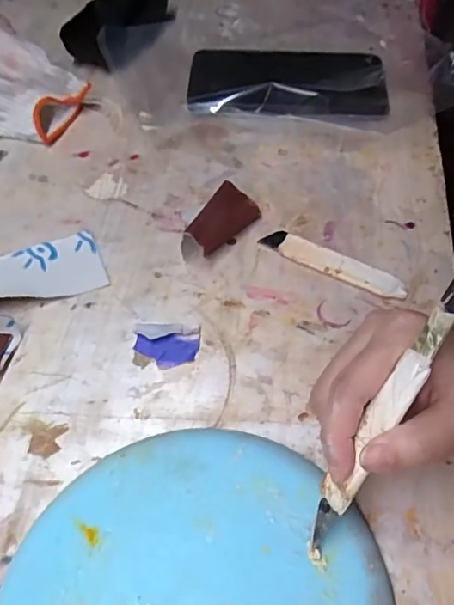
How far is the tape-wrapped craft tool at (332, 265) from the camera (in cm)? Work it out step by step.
Edges: (262, 237), (406, 295)
Real size across the view: about 10.6 cm
Apparent size = sqrt((406 - 262)^2 + (295 - 237)^2) = 155 px
Focal length: about 510 px
Depth = focal length * real size / apparent size = 510 * 10.6 / 155 = 34.9 cm
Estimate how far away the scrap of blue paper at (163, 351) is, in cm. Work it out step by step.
Edges: (133, 349), (199, 349)
Real size across the view: about 4.1 cm
Apparent size = 199 - 133 = 66 px
Depth = focal length * real size / apparent size = 510 * 4.1 / 66 = 31.7 cm
